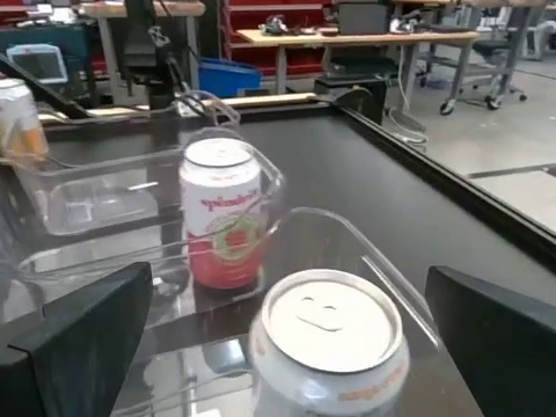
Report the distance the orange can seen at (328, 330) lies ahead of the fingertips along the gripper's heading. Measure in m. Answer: roughly 0.021 metres
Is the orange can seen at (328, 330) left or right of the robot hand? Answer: right
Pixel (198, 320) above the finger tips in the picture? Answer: no
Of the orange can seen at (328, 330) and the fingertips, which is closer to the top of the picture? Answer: the fingertips
